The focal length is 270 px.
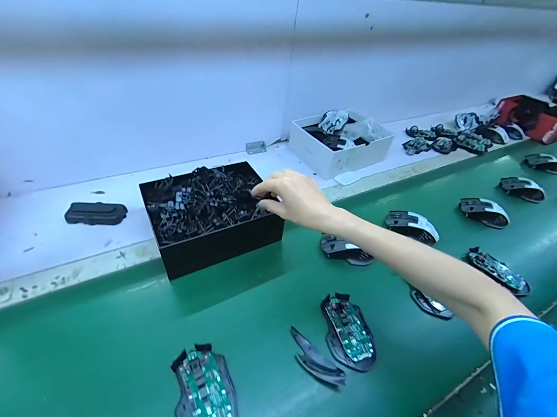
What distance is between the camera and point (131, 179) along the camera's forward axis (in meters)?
0.64

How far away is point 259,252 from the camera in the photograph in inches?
20.04

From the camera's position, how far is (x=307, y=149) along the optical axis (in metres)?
0.74

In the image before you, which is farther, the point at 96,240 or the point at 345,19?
the point at 345,19

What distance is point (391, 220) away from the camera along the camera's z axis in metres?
0.60

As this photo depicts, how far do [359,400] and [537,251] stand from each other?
0.56 m

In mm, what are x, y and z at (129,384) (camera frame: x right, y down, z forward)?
(-384, 452, 668)

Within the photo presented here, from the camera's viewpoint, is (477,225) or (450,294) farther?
(477,225)

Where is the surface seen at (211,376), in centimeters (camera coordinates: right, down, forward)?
(-9.1, 22.8, 35.2)

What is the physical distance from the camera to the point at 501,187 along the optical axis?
0.76 m

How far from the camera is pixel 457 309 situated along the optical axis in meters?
0.32

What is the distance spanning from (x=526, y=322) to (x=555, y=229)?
0.59 m

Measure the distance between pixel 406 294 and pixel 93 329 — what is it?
71.1 cm

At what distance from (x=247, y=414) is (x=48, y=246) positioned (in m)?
0.46

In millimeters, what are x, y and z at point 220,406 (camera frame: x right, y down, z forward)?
(-74, 251, 330)

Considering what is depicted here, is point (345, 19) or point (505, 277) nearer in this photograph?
point (505, 277)

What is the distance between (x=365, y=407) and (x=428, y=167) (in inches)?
27.19

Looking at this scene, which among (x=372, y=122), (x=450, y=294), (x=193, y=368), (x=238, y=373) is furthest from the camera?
(x=372, y=122)

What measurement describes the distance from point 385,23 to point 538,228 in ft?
3.33

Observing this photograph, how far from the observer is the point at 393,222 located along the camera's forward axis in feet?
1.96

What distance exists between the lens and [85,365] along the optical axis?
1.977 ft

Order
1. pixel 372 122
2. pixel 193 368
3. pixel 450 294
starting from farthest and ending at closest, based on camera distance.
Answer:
1. pixel 372 122
2. pixel 193 368
3. pixel 450 294

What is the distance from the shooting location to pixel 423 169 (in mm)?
804
